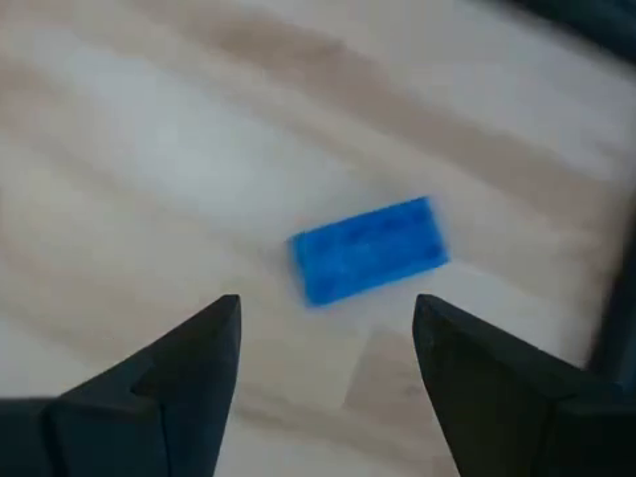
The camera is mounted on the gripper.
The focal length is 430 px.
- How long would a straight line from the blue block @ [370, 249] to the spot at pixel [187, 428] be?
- Roughly 5.2 inches in a straight line.
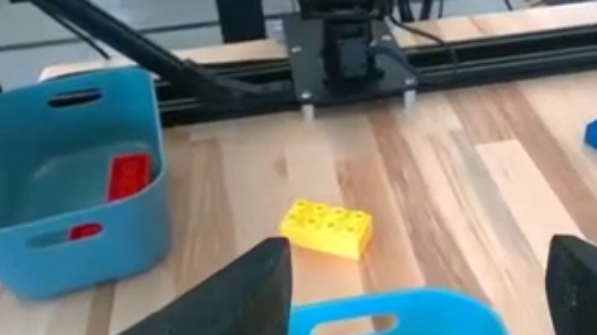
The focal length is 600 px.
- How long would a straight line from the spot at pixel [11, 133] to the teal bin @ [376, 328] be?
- Roughly 15.1 inches in a straight line.
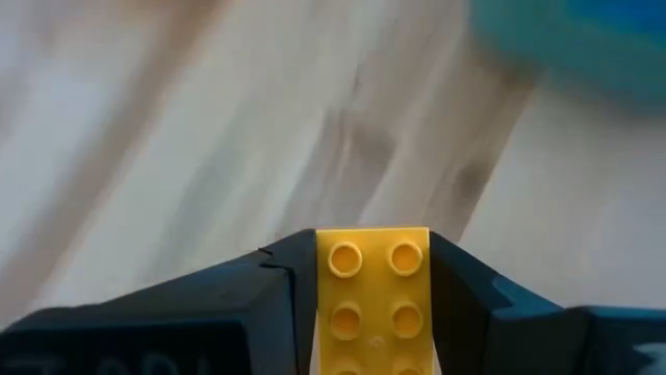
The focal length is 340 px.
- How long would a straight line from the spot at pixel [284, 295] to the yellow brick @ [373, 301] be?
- Roughly 1.4 inches in a straight line.
